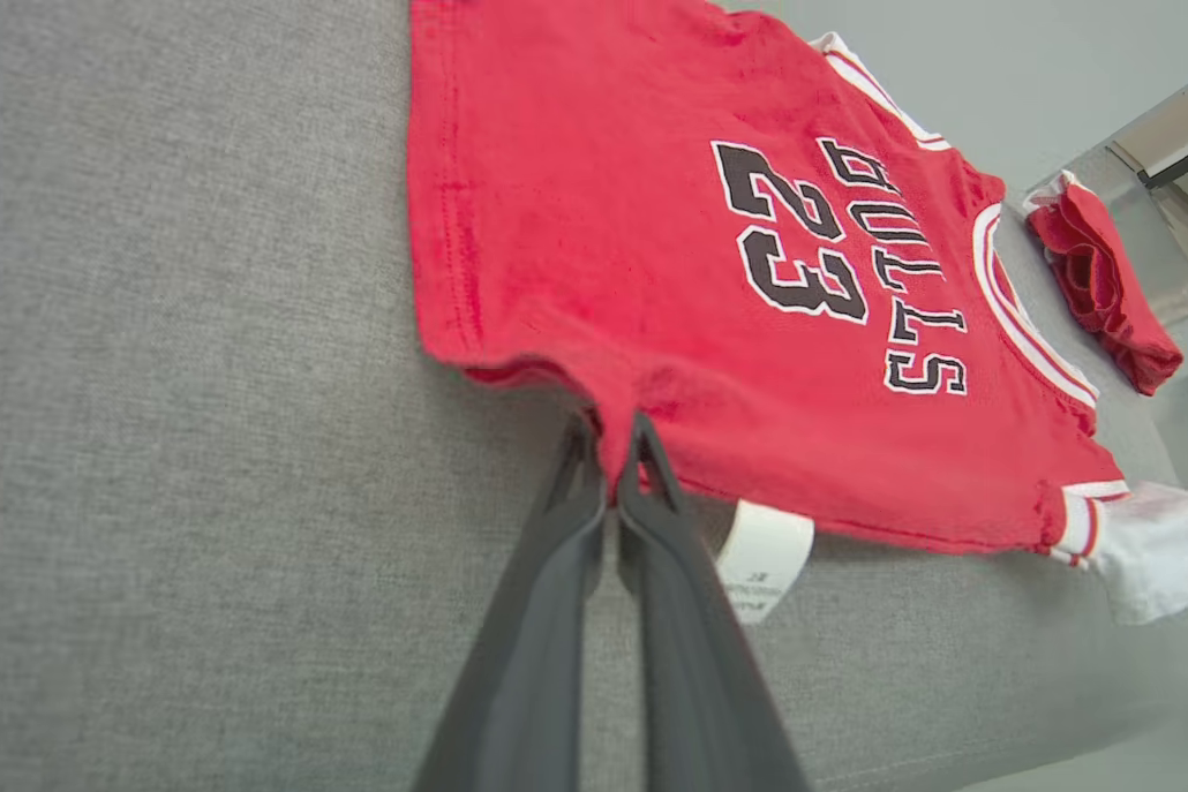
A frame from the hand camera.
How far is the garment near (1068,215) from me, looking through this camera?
Approximately 45.7cm.
